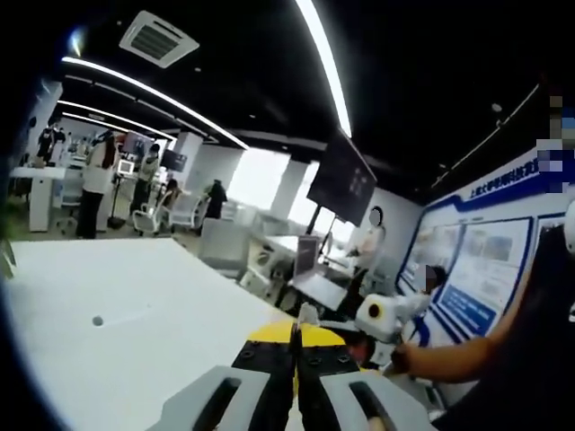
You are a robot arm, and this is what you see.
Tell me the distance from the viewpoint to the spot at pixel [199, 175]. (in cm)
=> 569.4
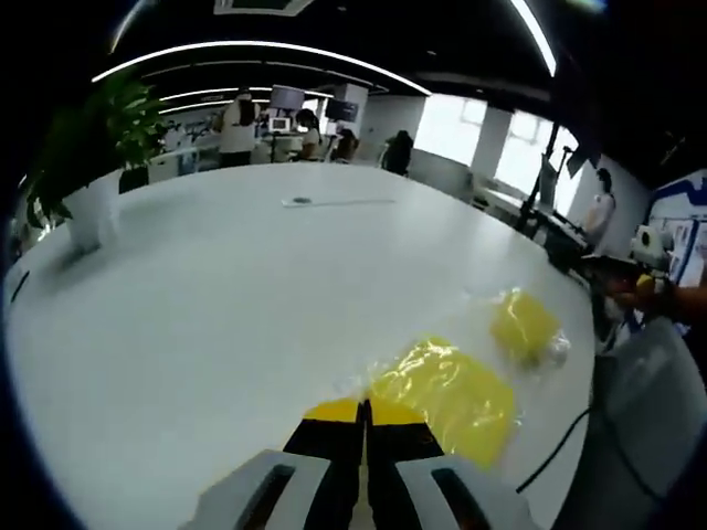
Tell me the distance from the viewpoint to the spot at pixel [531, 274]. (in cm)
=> 40.5
